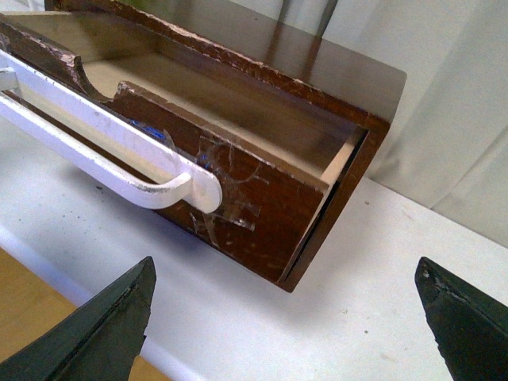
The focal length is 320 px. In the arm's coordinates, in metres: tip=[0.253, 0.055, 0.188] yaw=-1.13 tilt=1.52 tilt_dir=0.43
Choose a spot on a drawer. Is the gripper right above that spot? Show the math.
Drawer: pixel (238, 183)
Where the gripper would land: below the picture
Offset right in the picture ≈ -0.011 m
Offset up in the picture ≈ 0.083 m
Picture right, in the arm's axes = (cos(yaw), sin(yaw)) = (cos(-1.13), sin(-1.13)) = (0.427, -0.904)
Picture up, in the arm's axes = (-sin(yaw), cos(yaw)) = (0.904, 0.427)
Move = offset right · picture right + offset up · picture up = -0.011 · (0.427, -0.904) + 0.083 · (0.904, 0.427) = (0.070, 0.045) m
New position = tip + move = (0.253, 0.055) + (0.070, 0.045) = (0.323, 0.100) m
Distance to move = √(0.070² + 0.045²) = 0.083 m
Lined up (within 0.02 m)? 0.083 ≥ 0.02, so no
